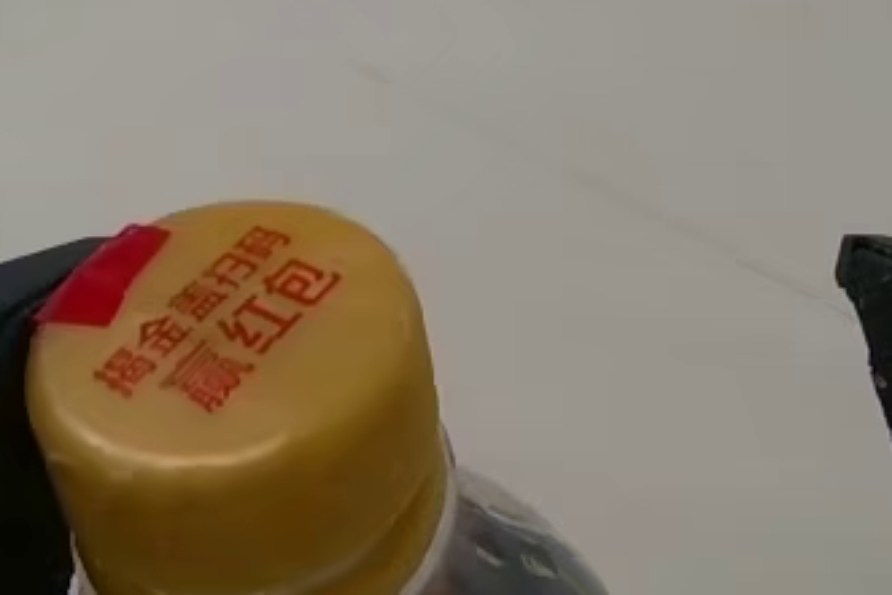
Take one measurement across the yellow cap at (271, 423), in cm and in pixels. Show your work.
True size ≈ 2.6 cm
Opposite edges: (56, 495), (429, 371)
Size in the image = √((429 - 56)² + (495 - 371)²) = 393 px
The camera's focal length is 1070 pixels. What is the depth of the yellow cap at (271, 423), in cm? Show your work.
Depth = focal length · true size / size in the image = 1070 · 2.6 / 393 = 7.1 cm
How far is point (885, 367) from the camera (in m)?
0.097
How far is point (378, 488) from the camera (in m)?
0.072
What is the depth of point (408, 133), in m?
0.377
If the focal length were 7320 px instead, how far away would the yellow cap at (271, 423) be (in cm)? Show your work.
Depth = focal length · true size / size in the image = 7320 · 2.6 / 393 = 48.4 cm
